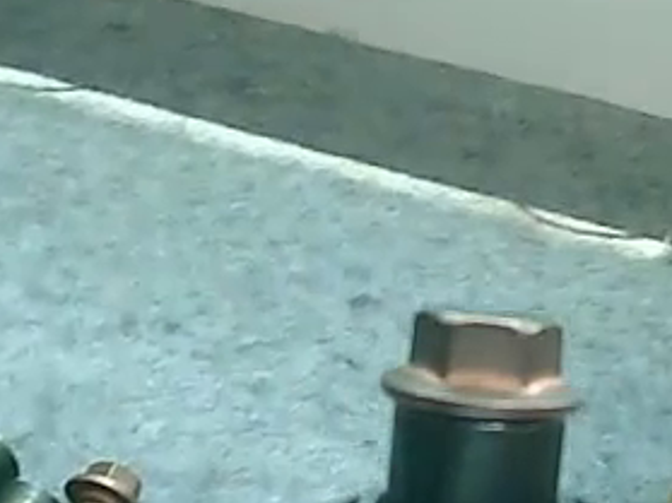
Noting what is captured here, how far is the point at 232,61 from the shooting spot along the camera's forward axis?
509mm

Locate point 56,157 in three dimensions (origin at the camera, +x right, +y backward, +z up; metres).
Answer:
(-0.104, -0.442, 0.035)

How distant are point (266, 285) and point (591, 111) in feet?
0.620

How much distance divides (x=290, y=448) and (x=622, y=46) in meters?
0.259

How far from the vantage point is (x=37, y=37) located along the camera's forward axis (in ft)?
1.688

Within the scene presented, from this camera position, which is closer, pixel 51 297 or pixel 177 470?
pixel 177 470

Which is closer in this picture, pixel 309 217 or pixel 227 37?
pixel 309 217

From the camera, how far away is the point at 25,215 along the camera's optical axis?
0.413 m

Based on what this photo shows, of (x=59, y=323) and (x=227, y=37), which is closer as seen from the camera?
(x=59, y=323)

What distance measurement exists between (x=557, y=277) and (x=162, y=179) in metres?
0.155

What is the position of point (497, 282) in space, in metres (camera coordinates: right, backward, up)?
(0.058, -0.389, -0.011)

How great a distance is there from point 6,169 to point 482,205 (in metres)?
0.178

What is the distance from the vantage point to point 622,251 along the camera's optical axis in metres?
0.406

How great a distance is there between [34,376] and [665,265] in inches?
8.78

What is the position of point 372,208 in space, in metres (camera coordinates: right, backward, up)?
(0.014, -0.422, 0.017)

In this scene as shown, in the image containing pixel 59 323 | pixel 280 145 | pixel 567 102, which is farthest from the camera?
pixel 567 102

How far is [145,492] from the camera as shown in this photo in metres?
0.312

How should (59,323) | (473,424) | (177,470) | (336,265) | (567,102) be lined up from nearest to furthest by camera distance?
(473,424) < (177,470) < (59,323) < (336,265) < (567,102)

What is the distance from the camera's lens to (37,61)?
0.499m

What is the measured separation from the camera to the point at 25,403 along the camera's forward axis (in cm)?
33.8

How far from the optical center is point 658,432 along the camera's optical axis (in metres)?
0.331

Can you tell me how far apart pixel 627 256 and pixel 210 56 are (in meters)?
0.215

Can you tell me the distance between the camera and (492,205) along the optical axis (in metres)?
0.427
